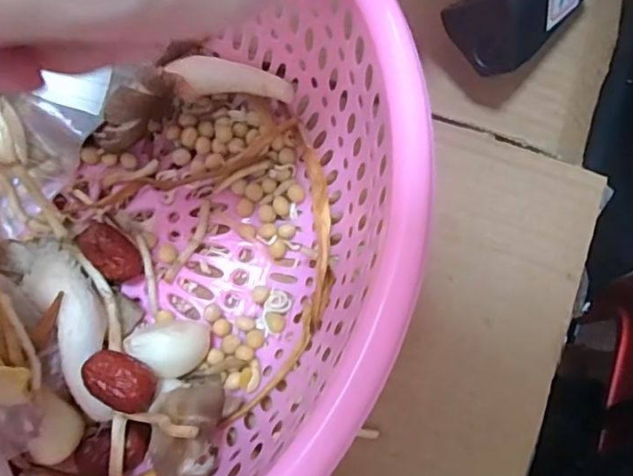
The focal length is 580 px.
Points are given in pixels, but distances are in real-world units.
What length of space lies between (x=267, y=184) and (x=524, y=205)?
10.7 centimetres

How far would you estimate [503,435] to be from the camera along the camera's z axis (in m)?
0.21

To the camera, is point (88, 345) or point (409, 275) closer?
point (409, 275)

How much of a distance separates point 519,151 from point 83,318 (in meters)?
0.18

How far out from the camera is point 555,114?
0.24 m

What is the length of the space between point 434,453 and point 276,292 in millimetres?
88

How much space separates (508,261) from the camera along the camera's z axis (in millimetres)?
229

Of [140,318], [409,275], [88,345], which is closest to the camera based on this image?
[409,275]

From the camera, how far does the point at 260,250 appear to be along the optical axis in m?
0.24

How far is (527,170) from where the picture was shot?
0.23 metres

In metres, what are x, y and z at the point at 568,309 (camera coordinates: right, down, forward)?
(0.100, 0.028, 0.222)

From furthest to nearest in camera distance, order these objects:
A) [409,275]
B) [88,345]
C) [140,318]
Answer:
1. [140,318]
2. [88,345]
3. [409,275]

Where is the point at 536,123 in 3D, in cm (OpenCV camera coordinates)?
(9.3, -4.9, 23.9)

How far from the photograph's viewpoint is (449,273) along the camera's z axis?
22.8cm

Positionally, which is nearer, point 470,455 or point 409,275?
point 409,275

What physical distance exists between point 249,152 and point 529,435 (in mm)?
158

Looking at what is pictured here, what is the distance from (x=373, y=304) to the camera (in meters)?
0.15

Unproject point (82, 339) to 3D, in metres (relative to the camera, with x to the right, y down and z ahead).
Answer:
(-0.081, 0.036, 0.208)

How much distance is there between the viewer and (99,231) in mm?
225

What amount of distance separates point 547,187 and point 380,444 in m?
0.12

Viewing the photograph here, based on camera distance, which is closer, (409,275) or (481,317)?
(409,275)

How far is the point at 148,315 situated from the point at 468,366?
0.13 metres

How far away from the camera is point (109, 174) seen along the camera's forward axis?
0.25 m
